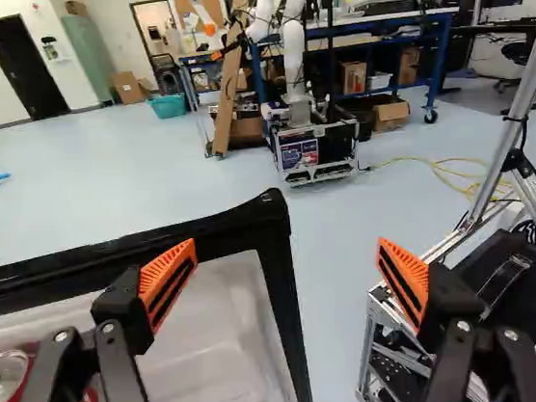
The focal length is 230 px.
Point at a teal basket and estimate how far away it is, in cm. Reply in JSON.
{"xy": [166, 106], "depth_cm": 382.2}
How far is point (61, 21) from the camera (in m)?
4.379
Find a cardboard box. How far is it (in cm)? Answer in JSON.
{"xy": [355, 70], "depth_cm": 212.2}
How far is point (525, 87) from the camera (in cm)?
32.4
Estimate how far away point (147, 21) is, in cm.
513.5
